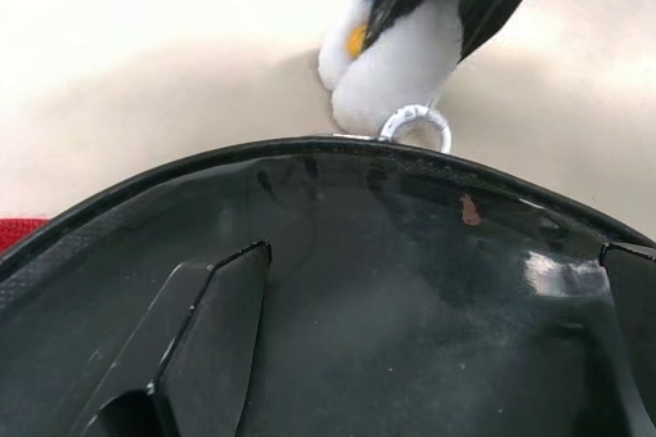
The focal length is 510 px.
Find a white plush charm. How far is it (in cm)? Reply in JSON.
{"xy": [401, 71], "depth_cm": 14.8}
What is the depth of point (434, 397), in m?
0.097
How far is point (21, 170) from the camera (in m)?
0.132
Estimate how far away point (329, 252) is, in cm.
11.3
